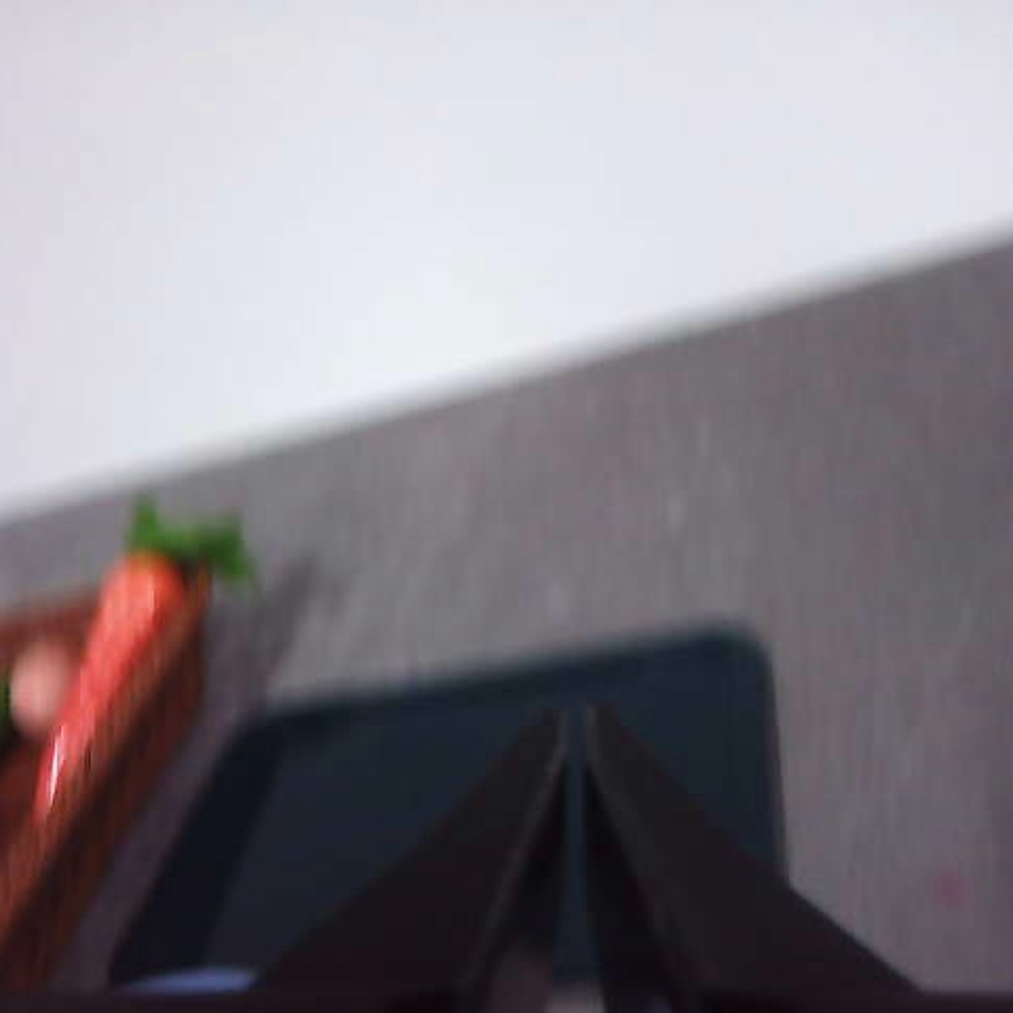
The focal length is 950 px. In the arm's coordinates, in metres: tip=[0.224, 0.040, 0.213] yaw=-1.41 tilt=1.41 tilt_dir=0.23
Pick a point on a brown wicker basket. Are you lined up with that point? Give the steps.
Brown wicker basket: pixel (7, 929)
Where the gripper would land if lowered straight down: below the picture
Offset right in the picture ~ -0.280 m
Offset up in the picture ~ 0.129 m
Picture right, in the arm's axes = (cos(yaw), sin(yaw)) = (cos(-1.41), sin(-1.41)) = (0.160, -0.987)
Picture up, in the arm's axes = (-sin(yaw), cos(yaw)) = (0.987, 0.160)
Move = offset right * picture right + offset up * picture up = -0.280 * (0.160, -0.987) + 0.129 * (0.987, 0.160) = (0.083, 0.297) m
New position = tip + move = (0.224, 0.040) + (0.083, 0.297) = (0.307, 0.337) m
Length of the move = sqrt(0.083**2 + 0.297**2) = 0.308 m
Lined up (within 0.02 m)? 0.308 >= 0.02, so no
